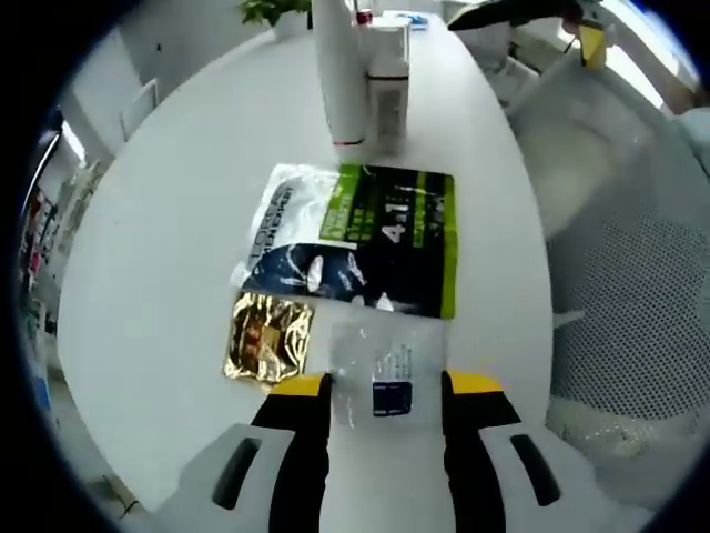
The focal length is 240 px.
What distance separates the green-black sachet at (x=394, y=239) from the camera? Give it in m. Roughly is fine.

I'd estimate 0.16 m.

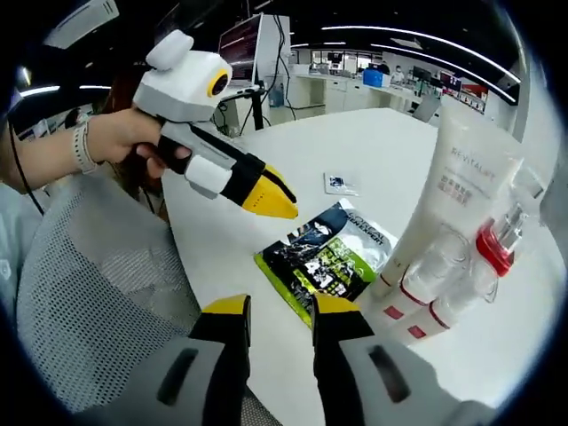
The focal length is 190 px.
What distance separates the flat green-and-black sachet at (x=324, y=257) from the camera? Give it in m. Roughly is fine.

I'd estimate 0.20 m.

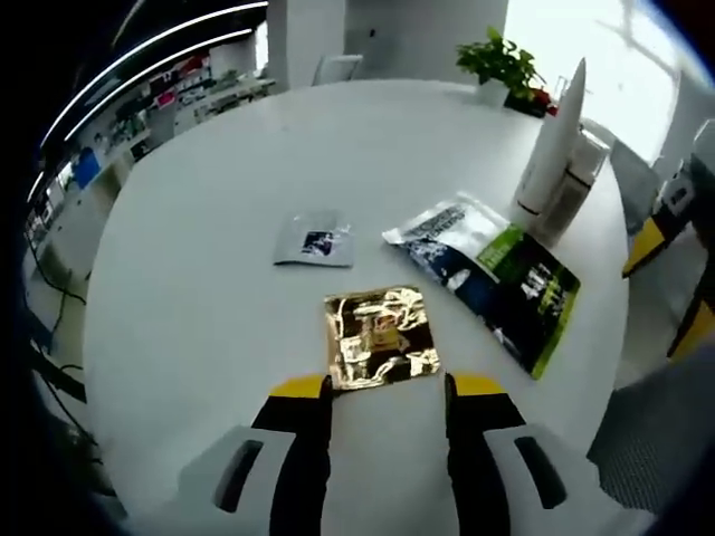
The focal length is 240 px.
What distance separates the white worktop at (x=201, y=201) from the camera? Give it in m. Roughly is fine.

I'd estimate 0.22 m.

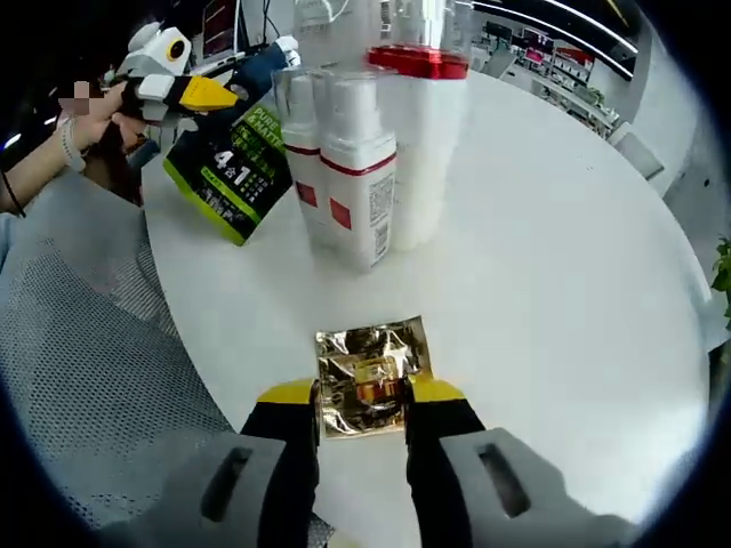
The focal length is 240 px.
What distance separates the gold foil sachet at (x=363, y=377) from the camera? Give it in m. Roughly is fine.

I'd estimate 0.12 m.

